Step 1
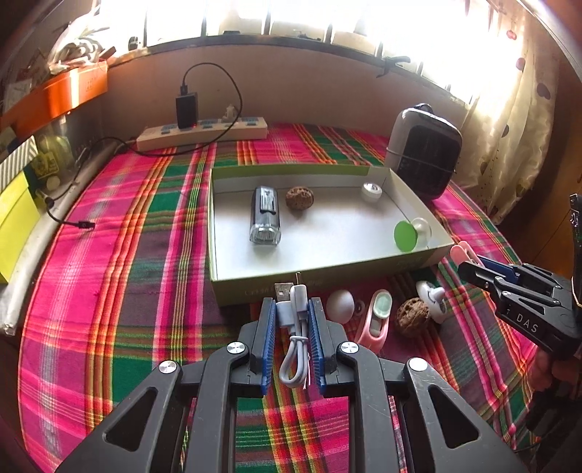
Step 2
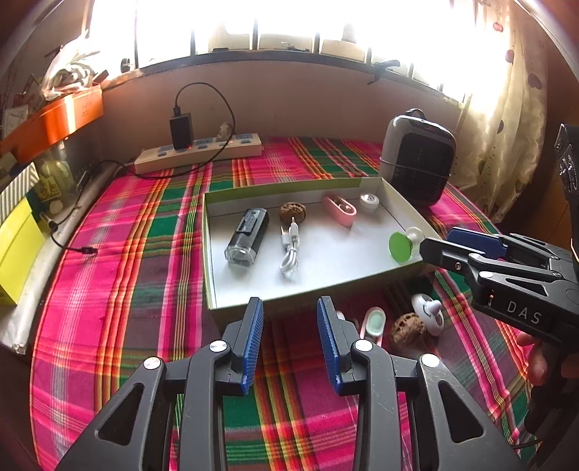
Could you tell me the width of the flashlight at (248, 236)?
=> approximately 0.027 metres
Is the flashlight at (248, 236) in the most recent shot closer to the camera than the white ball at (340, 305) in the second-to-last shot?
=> no
